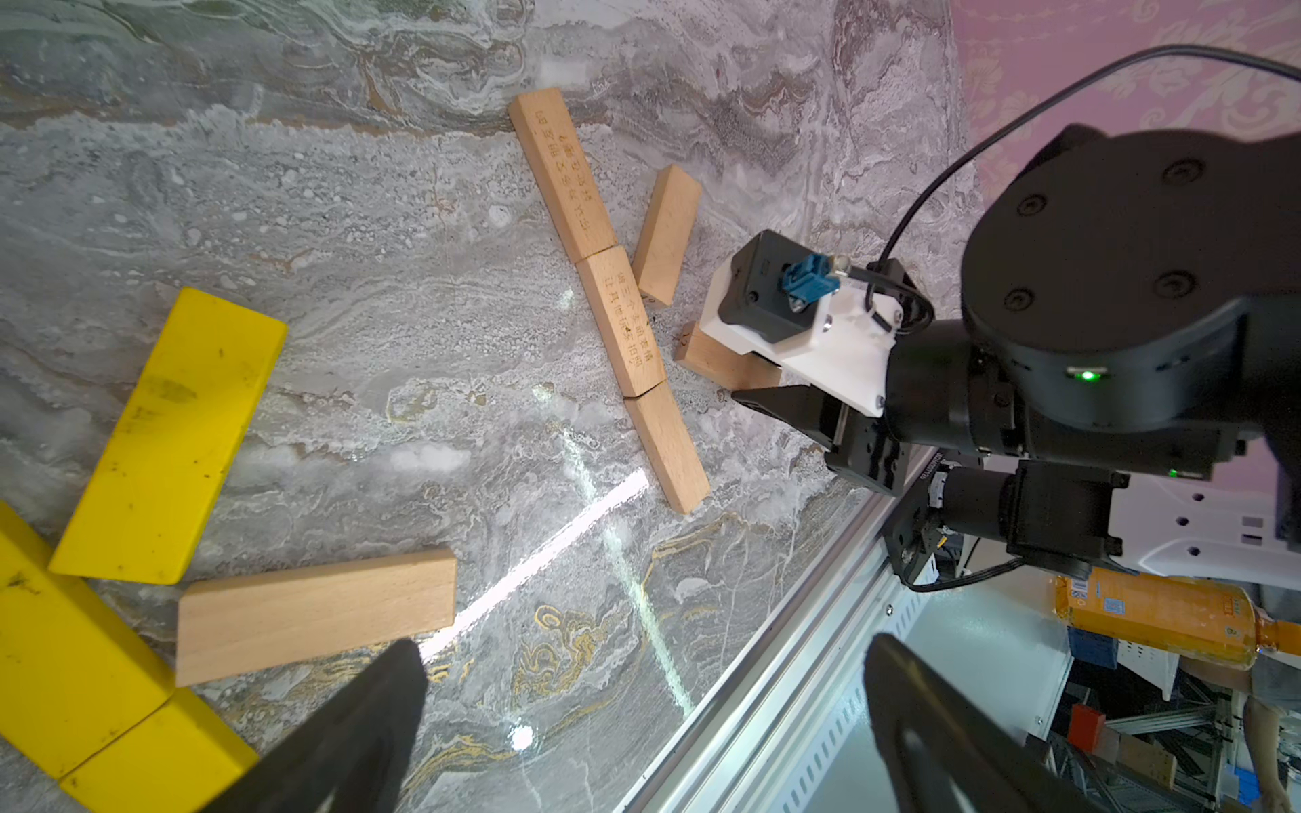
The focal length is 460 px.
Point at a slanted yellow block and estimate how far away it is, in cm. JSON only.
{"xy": [137, 523], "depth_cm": 14.7}
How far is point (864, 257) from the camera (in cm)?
40.2
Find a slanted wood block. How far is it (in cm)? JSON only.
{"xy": [671, 218], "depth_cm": 26.6}
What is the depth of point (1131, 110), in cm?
47.3
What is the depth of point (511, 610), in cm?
23.2
